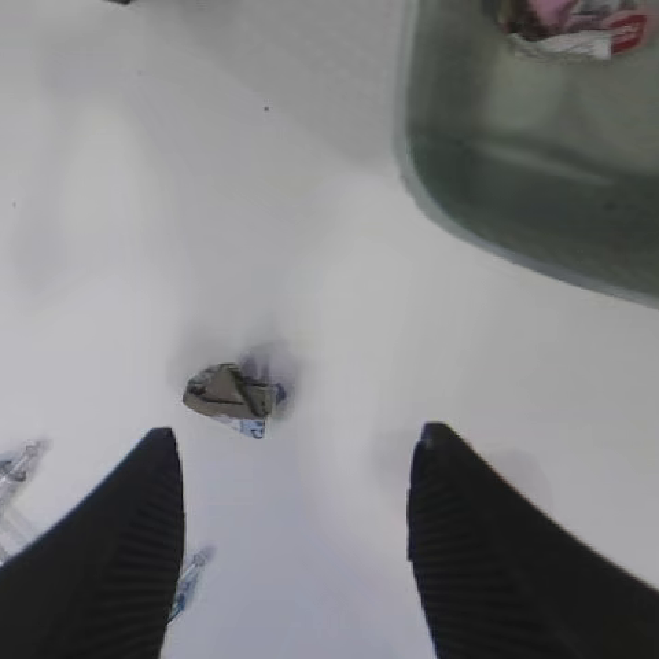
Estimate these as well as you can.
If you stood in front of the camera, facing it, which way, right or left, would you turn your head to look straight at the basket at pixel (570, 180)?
left
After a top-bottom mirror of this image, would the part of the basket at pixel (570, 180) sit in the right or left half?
right
